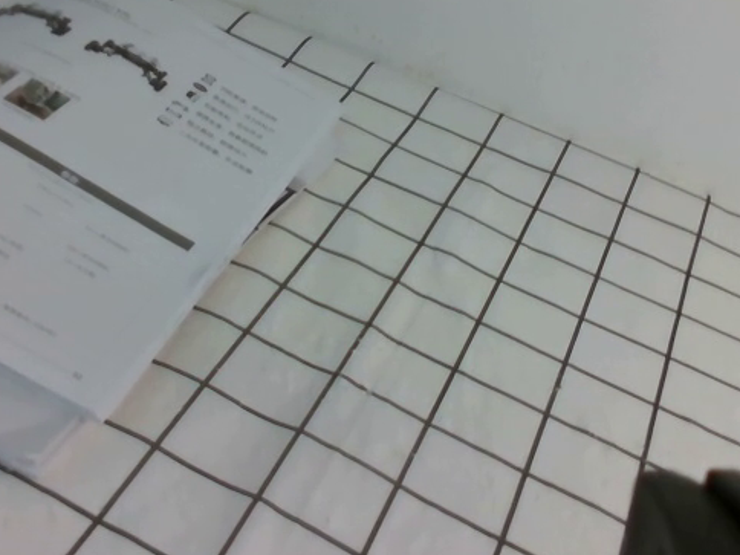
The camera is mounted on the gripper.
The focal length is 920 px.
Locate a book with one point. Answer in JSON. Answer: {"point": [43, 194]}
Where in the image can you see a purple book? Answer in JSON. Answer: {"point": null}
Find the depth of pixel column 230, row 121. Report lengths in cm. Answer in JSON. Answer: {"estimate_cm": 50.9}
